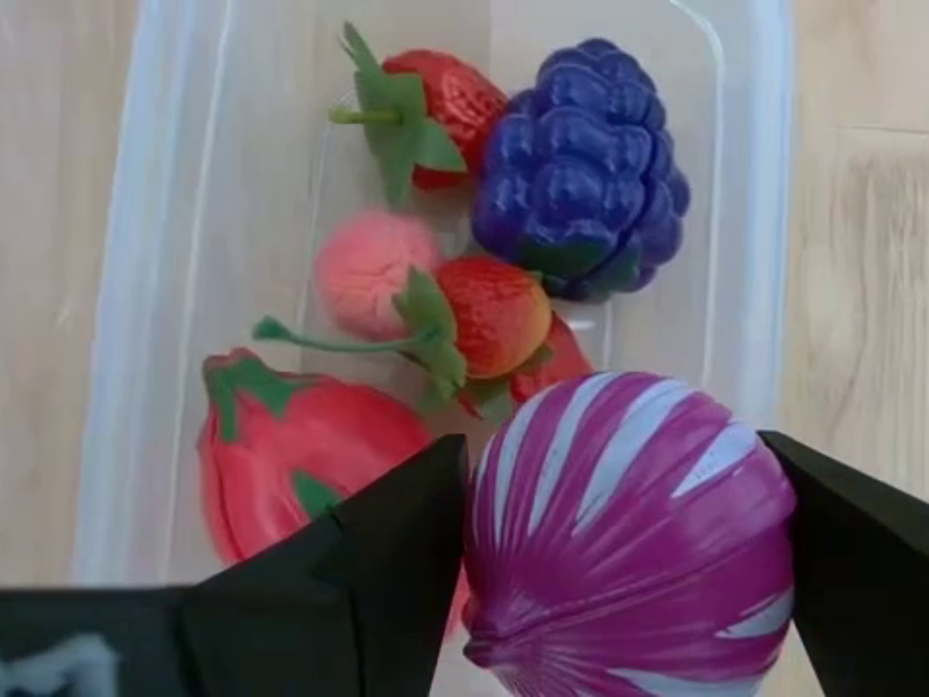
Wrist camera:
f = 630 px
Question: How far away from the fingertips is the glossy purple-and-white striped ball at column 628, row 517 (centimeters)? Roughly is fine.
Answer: 3 centimeters

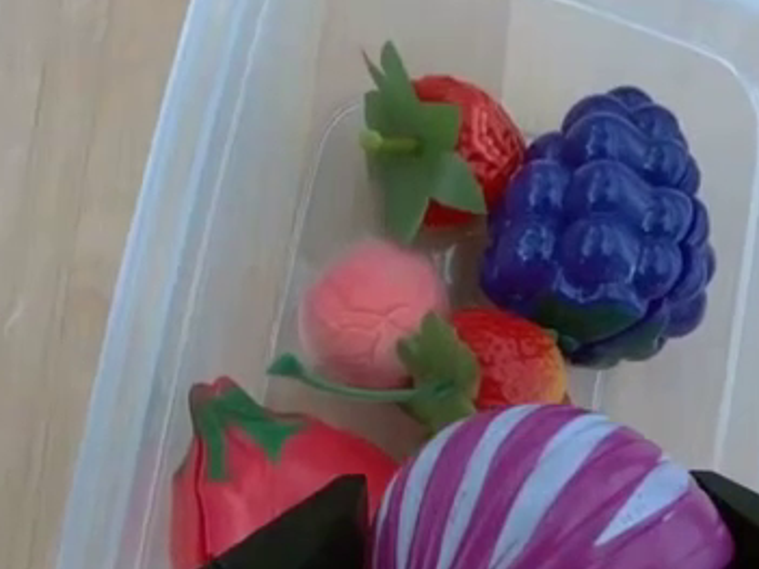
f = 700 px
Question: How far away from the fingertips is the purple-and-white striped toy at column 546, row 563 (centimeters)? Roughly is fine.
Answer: 3 centimeters

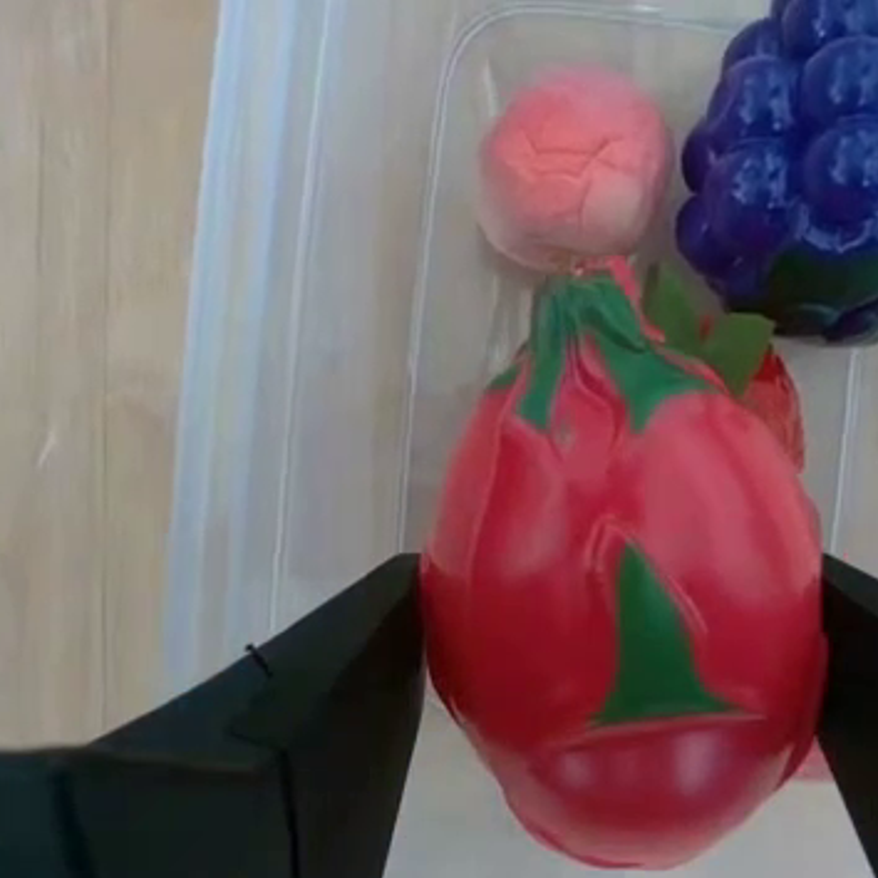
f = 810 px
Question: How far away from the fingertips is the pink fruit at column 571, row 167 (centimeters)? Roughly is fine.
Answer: 6 centimeters

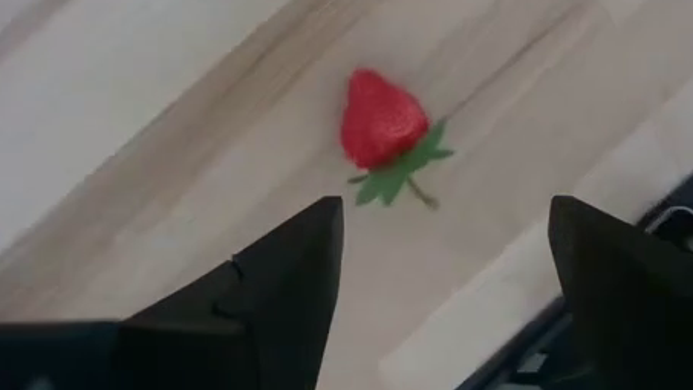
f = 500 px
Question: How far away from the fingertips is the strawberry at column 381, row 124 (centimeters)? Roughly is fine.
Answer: 6 centimeters

